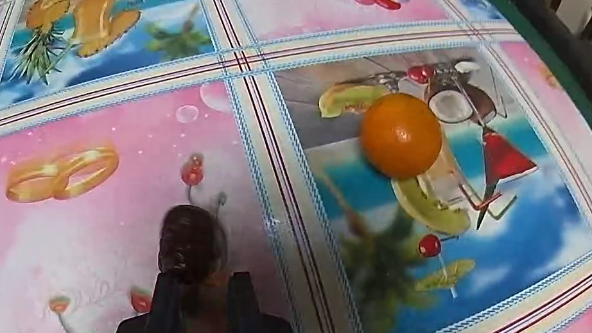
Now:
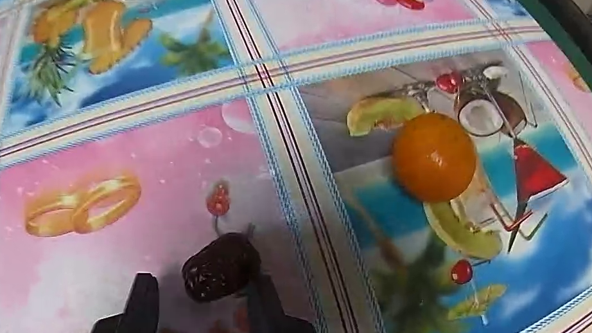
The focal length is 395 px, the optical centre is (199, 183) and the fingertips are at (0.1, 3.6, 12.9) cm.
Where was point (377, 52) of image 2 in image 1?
[352, 44]
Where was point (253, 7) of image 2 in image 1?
[236, 2]
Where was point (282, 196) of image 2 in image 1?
[253, 169]
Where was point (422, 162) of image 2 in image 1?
[387, 138]
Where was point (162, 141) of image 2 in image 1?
[141, 117]
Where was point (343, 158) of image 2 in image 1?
[313, 136]
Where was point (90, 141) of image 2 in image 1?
[73, 115]
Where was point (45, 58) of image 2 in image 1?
[37, 42]
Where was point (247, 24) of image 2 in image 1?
[229, 17]
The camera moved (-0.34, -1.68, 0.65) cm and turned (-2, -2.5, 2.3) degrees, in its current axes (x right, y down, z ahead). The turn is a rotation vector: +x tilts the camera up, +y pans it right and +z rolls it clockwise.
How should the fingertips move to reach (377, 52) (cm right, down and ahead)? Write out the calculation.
In image 1: (352, 44)
Lens distortion: large, but it has little effect on this depth
Without the rotation = (352, 44) rotated by (2, 2.5, -2.3) degrees = (368, 19)
Disparity in y = 19 - 52 = -33 px
Pixels from centre = 19 - 183 = -164 px
Depth = (focal length * move down - pixels from centre * move ahead) / disparity = (395 * (-1.68) - (-164) * 0.65) / (-33) = (-663.6 - (-106.6)) / (-33) = -557 / (-33) = 16.9 cm
Right of the camera ≈ 8.6 cm
Down from the camera ≈ -6.3 cm
From the fingertips = (right, down, depth) - fingertips = (8.6, -6.3, 16.9) - (0.1, 3.6, 12.9) = (8.5, -9.9, 4.0) cm
Between the fingers? no
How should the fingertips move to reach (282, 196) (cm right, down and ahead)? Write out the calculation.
In image 1: (253, 169)
Lens distortion: small
Without the rotation = (253, 169) rotated by (2, 2.5, -2.3) degrees = (270, 153)
Disparity in y = 153 - 196 = -43 px
Pixels from centre = 153 - 183 = -30 px
Depth = (focal length * move down - pixels from centre * move ahead) / disparity = (395 * (-1.68) - (-30) * 0.65) / (-43) = (-663.6 - (-19.5)) / (-43) = -644.1 / (-43) = 15.0 cm
Right of the camera = (x - centre x) * depth / focal length = (282 - 199) * 15.0 / 395 = 3.2 cm
Down from the camera = (y - centre y) * depth / focal length = (196 - 183) * 15.0 / 395 = 0.5 cm
From the fingertips = (right, down, depth) - fingertips = (3.2, 0.5, 15.0) - (0.1, 3.6, 12.9) = (3.1, -3.1, 2.1) cm
Between the fingers? no
